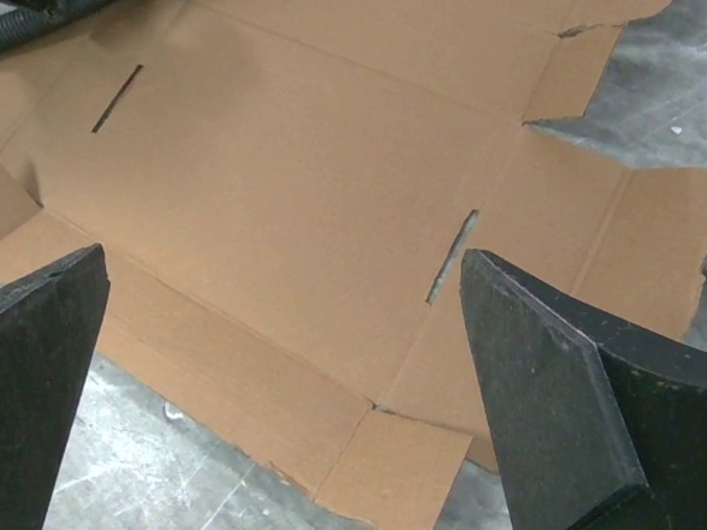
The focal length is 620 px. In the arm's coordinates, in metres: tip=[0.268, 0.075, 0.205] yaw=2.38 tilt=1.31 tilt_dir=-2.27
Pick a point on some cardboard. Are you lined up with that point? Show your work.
Cardboard: pixel (263, 130)
Where the gripper would land, going straight down: (378, 374)
Gap right in the image ~ -0.068 m
Gap up in the image ~ 0.154 m
Image right, in the arm's axes = (cos(yaw), sin(yaw)) = (cos(2.38), sin(2.38)) = (-0.724, 0.690)
Image up, in the arm's axes = (-sin(yaw), cos(yaw)) = (-0.690, -0.724)
Move = gap right * image right + gap up * image up = -0.068 * (-0.724, 0.690) + 0.154 * (-0.690, -0.724) = (-0.057, -0.158) m
New position = tip + move = (0.268, 0.075) + (-0.057, -0.158) = (0.211, -0.083) m
Distance to move = sqrt((-0.057)**2 + (-0.158)**2) = 0.168 m
Lined up (within 0.02 m)? 0.168 >= 0.02, so no
